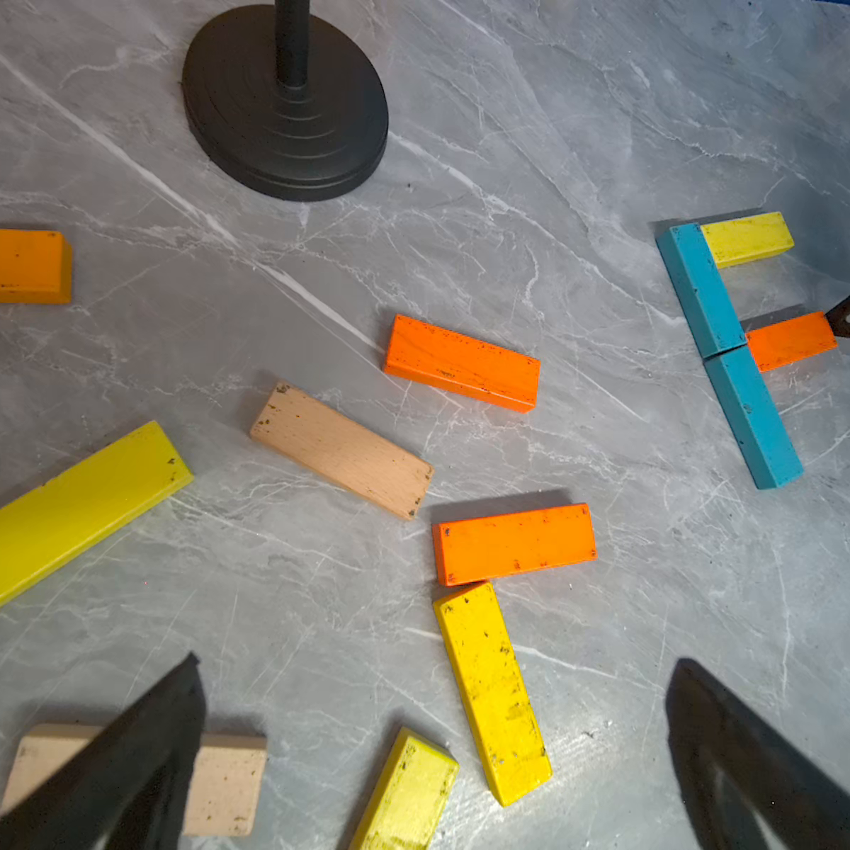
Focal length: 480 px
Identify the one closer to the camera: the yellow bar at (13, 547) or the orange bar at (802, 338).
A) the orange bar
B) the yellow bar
B) the yellow bar
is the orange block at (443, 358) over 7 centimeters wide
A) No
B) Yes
A) No
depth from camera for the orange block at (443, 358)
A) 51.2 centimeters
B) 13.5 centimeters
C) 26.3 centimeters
C) 26.3 centimeters
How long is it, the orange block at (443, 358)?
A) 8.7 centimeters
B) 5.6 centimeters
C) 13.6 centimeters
A) 8.7 centimeters
